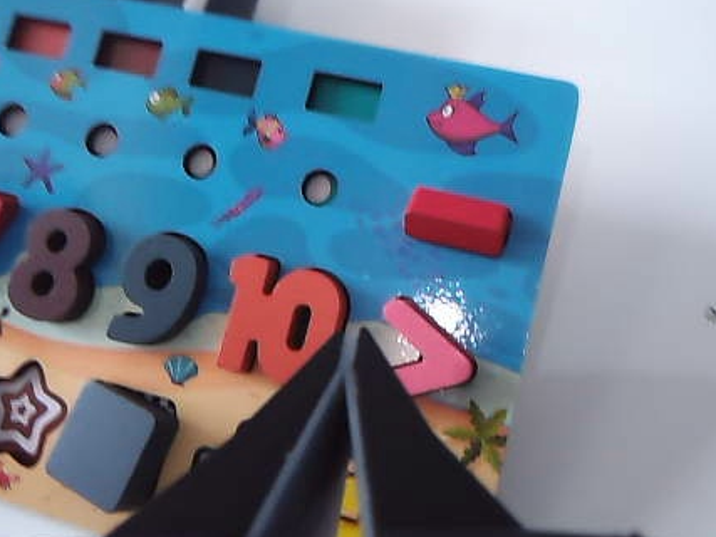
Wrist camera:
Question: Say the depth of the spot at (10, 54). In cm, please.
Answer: 28.6 centimetres or so.

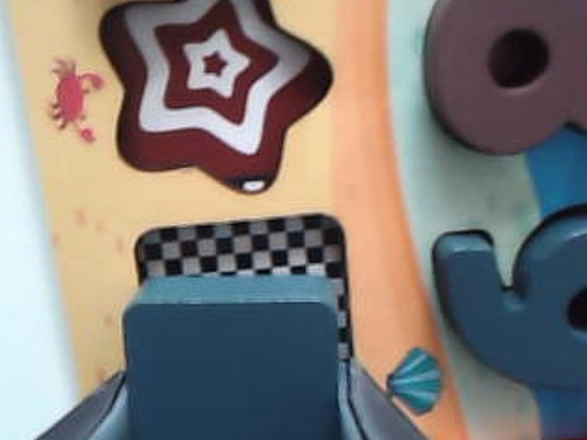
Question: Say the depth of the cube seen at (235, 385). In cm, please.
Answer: 11.3 centimetres or so.

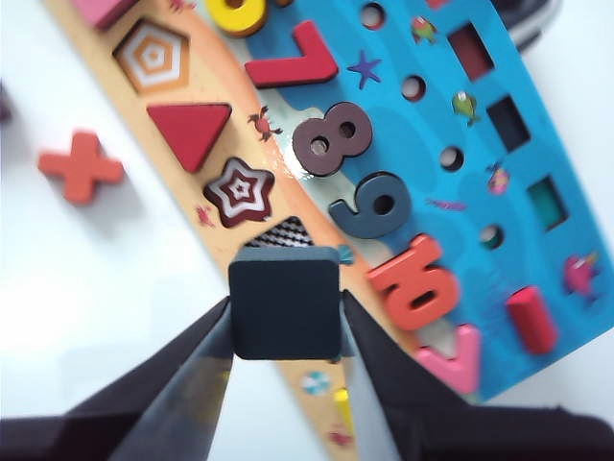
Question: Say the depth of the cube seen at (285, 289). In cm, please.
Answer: 11.2 centimetres or so.

